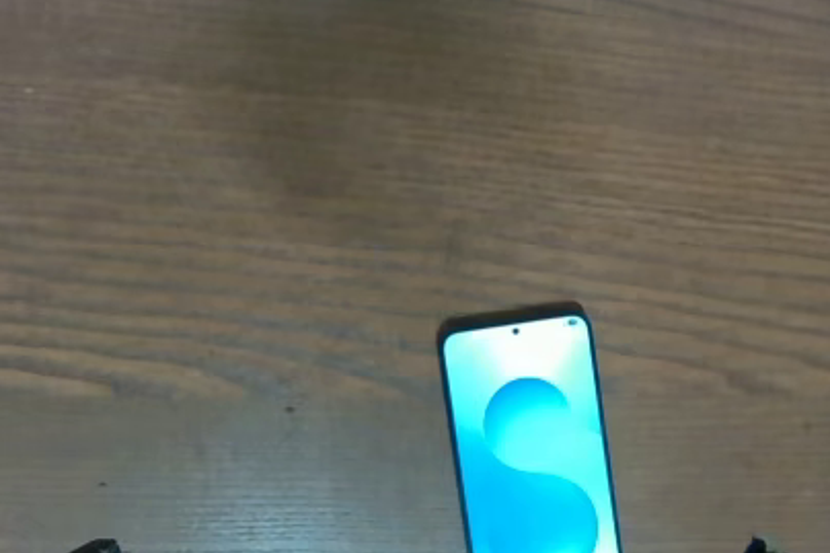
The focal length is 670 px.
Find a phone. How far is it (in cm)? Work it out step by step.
Location: (518, 371)
Opposite edges: (459, 486), (609, 465)
Apparent size = √((609 - 459)² + (486 - 465)²) = 151 px
True size ≈ 7.4 cm
Depth = focal length × true size / apparent size = 670 × 7.4 / 151 = 32.8 cm
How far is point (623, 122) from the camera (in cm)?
33.6
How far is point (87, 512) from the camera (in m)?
0.299
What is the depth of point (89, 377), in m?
0.299
